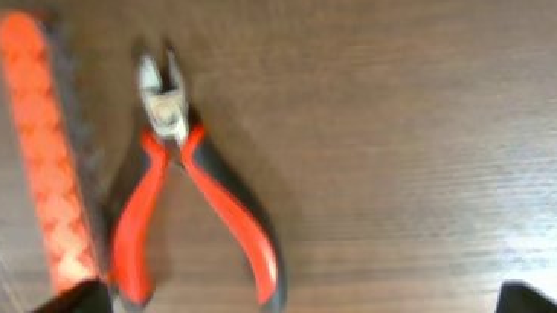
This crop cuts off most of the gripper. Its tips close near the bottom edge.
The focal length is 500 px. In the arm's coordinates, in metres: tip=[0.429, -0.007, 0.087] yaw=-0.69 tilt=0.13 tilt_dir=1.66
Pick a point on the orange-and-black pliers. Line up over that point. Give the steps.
Orange-and-black pliers: pixel (174, 130)
Spot straight below the gripper: (322, 134)
Error right in the picture ≈ -0.052 m
Error up in the picture ≈ 0.004 m
Picture right, in the arm's axes = (cos(yaw), sin(yaw)) = (cos(-0.69), sin(-0.69)) = (0.771, -0.637)
Picture up, in the arm's axes = (-sin(yaw), cos(yaw)) = (0.637, 0.771)
Move = error right * picture right + error up * picture up = -0.052 * (0.771, -0.637) + 0.004 * (0.637, 0.771) = (-0.038, 0.036) m
Goal = tip + move = (0.429, -0.007) + (-0.038, 0.036) = (0.391, 0.029) m
Distance to move = sqrt((-0.038)^2 + 0.036^2) = 0.052 m
Lined up before the move (within 0.02 m)? 0.052 >= 0.02, so no
